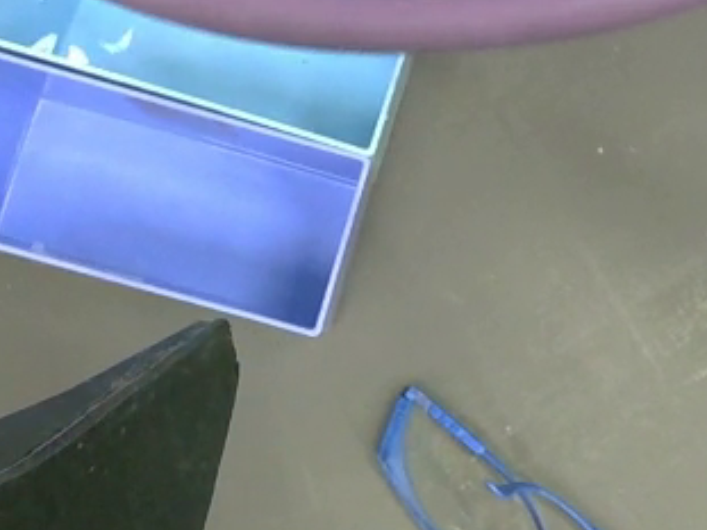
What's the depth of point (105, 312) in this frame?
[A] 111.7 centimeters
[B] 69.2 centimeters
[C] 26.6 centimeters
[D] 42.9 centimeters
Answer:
D
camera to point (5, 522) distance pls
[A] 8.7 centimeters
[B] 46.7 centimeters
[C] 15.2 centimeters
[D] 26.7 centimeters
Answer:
A
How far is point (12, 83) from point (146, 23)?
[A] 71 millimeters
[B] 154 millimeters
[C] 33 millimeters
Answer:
A
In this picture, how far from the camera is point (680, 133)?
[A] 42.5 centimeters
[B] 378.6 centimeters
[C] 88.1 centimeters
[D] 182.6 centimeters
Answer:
A
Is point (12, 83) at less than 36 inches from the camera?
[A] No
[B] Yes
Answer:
B
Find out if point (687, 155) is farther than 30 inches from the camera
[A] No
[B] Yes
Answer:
A
